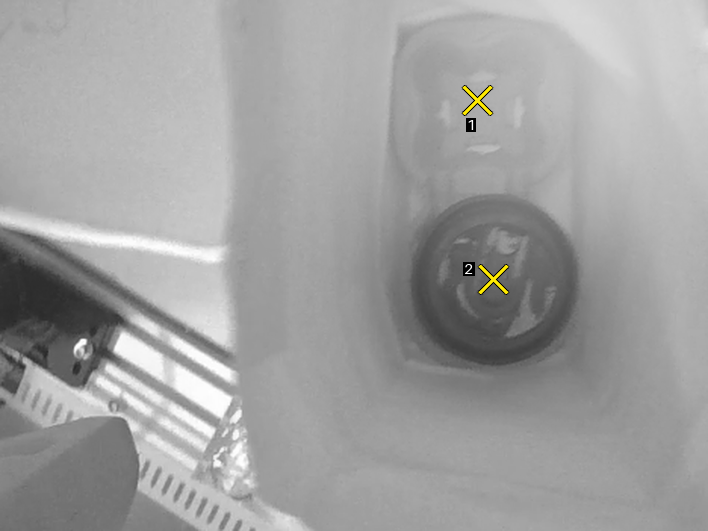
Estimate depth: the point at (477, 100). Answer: 0.402 m.
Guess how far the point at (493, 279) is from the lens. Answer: 0.299 m.
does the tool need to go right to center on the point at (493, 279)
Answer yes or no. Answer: Yes.
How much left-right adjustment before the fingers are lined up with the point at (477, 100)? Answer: Right: 0.034 m.
